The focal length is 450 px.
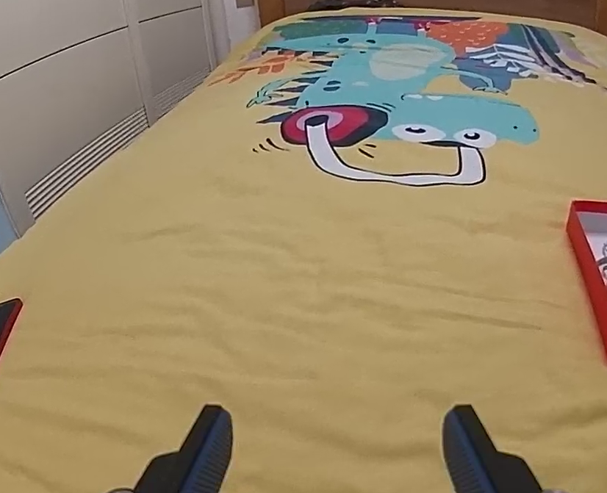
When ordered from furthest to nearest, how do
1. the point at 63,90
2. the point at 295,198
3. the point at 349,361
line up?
1. the point at 63,90
2. the point at 295,198
3. the point at 349,361

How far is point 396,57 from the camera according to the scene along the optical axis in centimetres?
118.8

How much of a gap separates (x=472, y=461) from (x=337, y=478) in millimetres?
219

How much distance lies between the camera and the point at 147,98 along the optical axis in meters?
1.50

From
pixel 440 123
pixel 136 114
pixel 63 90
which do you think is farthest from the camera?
pixel 136 114

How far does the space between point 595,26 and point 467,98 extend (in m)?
1.25

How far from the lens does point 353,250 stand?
46.6 centimetres

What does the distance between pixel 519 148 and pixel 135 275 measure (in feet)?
1.86

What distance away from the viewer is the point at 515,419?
28.4 centimetres

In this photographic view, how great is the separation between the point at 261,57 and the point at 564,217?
1130mm

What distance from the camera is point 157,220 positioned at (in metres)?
0.59

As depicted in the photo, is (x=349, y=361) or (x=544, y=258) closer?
(x=349, y=361)

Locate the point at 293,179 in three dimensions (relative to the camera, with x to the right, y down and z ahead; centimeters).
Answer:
(-1.4, -9.2, 61.3)

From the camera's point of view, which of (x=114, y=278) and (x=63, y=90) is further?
(x=63, y=90)

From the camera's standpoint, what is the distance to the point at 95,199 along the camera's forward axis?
698 mm

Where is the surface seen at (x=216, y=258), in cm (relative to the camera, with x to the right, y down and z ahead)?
(-9.6, 1.2, 48.9)

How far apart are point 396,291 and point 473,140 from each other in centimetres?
36.1

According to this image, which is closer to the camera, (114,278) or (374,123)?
(114,278)

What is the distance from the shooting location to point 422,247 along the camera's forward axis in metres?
0.45

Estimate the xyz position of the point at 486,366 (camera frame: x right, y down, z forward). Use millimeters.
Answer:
(146, 94, 328)

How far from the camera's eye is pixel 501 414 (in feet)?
0.95

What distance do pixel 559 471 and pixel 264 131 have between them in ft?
2.29

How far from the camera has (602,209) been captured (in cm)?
42.6
